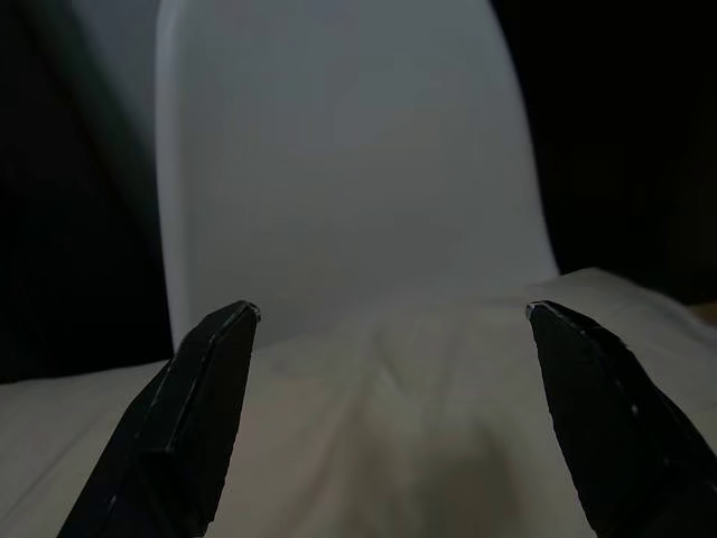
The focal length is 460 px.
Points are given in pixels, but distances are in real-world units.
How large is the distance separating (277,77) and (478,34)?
0.175 metres

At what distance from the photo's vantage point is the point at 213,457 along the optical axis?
0.079m

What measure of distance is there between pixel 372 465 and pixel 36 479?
222mm

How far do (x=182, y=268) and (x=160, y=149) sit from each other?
3.90 inches

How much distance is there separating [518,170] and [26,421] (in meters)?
0.464

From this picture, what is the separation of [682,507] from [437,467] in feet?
0.877

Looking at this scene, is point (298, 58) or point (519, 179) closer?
point (298, 58)

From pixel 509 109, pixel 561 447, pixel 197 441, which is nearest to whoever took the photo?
pixel 197 441

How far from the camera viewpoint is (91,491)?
61 millimetres

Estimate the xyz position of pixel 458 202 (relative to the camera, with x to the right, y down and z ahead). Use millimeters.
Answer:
(94, -64, 447)

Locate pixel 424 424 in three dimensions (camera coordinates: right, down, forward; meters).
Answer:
(0.045, 0.115, 0.334)

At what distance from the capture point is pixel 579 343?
0.088m

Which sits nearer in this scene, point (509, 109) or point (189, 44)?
point (189, 44)

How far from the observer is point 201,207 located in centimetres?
37.5

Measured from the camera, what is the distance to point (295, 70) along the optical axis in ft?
1.215

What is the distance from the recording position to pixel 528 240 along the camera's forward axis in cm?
48.6

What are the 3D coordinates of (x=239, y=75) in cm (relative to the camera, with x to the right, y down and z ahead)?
(-9.7, -15.1, 35.8)

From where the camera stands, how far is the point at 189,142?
35.6 centimetres

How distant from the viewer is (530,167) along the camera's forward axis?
1.485ft

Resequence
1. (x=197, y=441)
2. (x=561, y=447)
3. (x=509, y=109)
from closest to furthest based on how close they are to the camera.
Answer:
1. (x=197, y=441)
2. (x=561, y=447)
3. (x=509, y=109)

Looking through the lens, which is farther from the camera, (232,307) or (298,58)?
(298,58)

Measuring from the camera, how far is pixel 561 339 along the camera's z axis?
3.79 inches
